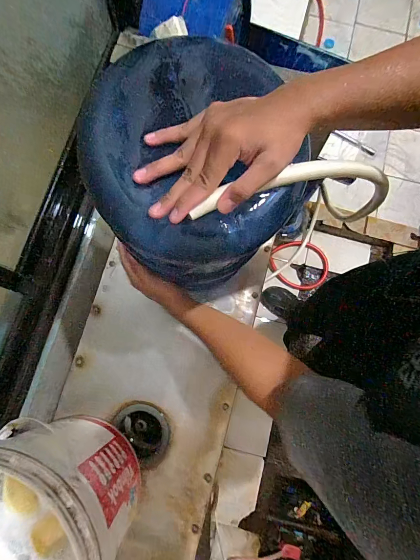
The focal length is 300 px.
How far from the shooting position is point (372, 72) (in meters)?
0.295

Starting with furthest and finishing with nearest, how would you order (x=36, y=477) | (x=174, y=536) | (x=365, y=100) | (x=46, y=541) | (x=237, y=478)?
(x=237, y=478) > (x=174, y=536) > (x=46, y=541) > (x=36, y=477) > (x=365, y=100)

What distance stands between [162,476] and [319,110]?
67.5 cm

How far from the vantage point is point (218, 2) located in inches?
27.39

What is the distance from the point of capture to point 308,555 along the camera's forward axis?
120.5 centimetres

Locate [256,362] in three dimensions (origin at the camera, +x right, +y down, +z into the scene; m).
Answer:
(0.072, 0.130, 0.462)

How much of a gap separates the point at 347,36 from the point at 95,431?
230.0 cm

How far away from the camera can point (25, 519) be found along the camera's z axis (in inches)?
21.21

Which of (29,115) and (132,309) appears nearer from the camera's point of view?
(132,309)

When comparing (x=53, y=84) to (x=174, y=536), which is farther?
(x=53, y=84)

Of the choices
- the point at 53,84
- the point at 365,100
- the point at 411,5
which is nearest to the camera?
the point at 365,100

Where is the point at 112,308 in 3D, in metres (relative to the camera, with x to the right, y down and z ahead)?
(-0.227, 0.070, 0.699)

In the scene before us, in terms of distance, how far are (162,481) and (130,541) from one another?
121mm

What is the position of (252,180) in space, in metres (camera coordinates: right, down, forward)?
(0.039, -0.089, 0.282)

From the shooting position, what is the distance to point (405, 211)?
1.479 metres

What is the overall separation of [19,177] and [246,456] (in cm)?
131.6

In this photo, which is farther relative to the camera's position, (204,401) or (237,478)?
(237,478)

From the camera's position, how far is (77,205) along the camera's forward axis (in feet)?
2.312

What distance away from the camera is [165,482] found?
0.600 meters

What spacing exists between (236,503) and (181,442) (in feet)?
2.720

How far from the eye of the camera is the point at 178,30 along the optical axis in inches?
25.72

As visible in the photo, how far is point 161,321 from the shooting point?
2.332ft

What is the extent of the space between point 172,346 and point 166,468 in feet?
0.822
